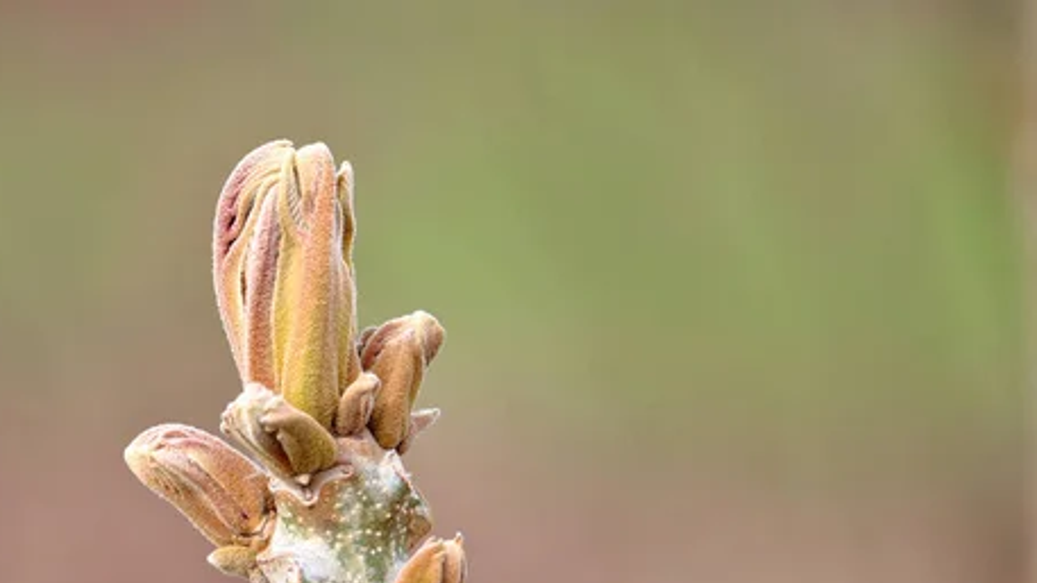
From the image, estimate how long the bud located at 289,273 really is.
around 1.6 centimetres
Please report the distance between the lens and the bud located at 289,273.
around 11.8 centimetres
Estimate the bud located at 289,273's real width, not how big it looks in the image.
around 0.8 centimetres
